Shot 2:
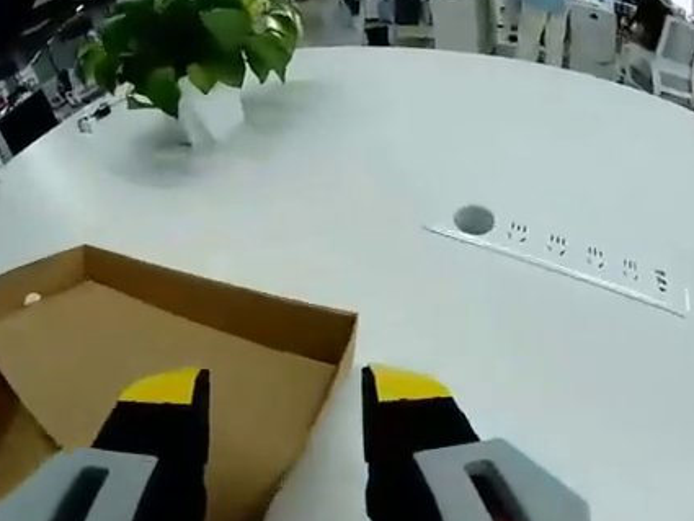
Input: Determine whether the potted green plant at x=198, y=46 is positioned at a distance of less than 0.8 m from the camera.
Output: yes
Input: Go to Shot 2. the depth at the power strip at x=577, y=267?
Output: 0.257 m
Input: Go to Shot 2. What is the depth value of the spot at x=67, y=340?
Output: 0.196 m
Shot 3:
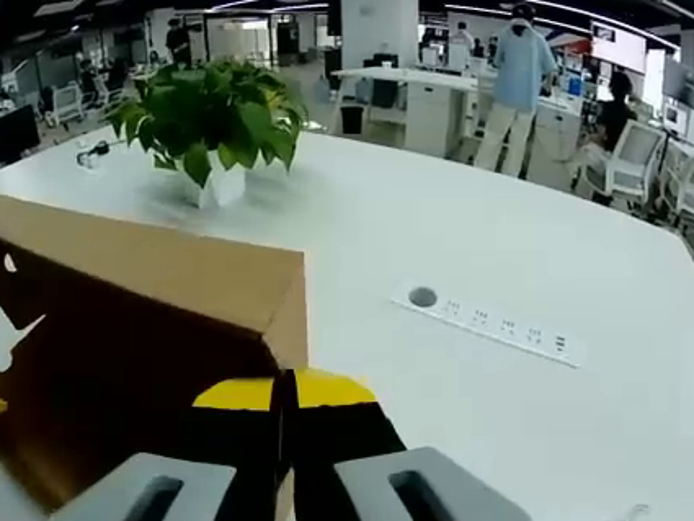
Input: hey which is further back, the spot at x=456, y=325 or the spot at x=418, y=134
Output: the spot at x=418, y=134
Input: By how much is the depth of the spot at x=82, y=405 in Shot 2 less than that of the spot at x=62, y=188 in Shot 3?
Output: 0.569 m
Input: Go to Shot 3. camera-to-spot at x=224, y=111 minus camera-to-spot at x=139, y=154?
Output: -0.418 m
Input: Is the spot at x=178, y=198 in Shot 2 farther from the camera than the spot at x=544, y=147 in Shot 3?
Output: no
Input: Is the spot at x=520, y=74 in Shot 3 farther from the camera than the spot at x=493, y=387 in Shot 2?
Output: yes
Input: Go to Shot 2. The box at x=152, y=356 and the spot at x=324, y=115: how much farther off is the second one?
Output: 0.313 m
